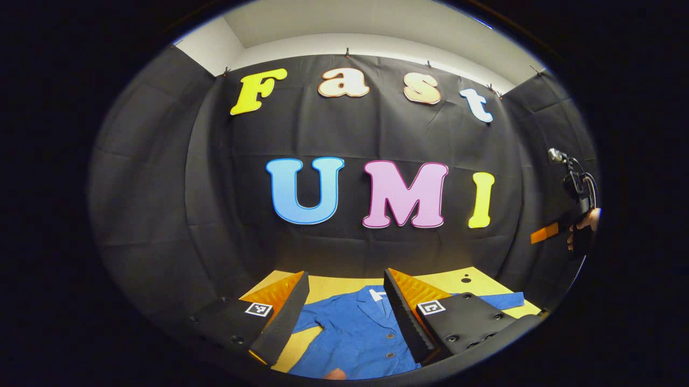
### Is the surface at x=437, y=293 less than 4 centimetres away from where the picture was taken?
no

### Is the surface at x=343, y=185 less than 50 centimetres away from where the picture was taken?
no

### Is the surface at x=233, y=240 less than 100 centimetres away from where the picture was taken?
yes

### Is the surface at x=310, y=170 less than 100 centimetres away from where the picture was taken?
yes

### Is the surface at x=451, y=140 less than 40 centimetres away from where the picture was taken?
no

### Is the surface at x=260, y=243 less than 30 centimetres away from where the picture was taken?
no

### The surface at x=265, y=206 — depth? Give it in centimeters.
Estimated at 72.0 centimetres.

